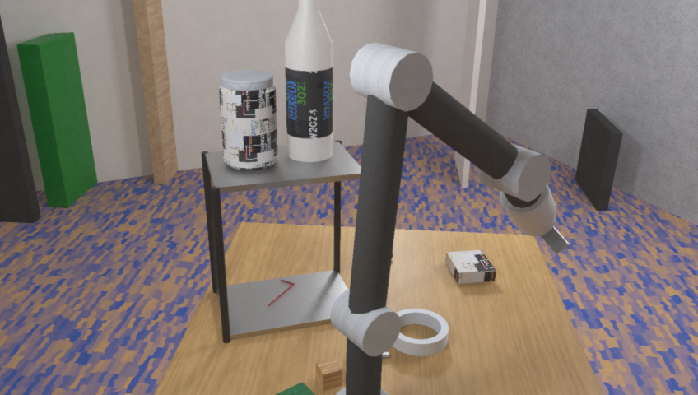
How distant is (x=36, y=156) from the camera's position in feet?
10.86

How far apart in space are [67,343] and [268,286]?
4.433ft

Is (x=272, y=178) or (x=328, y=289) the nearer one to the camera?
(x=272, y=178)

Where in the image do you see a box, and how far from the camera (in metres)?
[470,267], 1.226 metres

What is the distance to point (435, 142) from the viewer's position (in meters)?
4.21

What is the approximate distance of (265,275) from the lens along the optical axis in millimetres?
1234

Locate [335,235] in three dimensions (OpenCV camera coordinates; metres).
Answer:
(-0.026, 0.073, 1.202)

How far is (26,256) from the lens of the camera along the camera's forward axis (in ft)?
8.98

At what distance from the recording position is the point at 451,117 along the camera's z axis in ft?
2.37

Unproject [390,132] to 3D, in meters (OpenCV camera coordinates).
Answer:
(0.046, -0.072, 0.697)

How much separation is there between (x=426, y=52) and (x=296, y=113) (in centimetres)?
326.0

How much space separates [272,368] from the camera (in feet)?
3.22

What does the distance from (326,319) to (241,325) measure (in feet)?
0.47

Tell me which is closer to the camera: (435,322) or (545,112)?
(435,322)

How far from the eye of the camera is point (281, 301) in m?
1.13

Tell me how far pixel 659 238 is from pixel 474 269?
2.16 metres

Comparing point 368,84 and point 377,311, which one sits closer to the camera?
point 368,84

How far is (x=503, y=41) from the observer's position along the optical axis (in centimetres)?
422.0
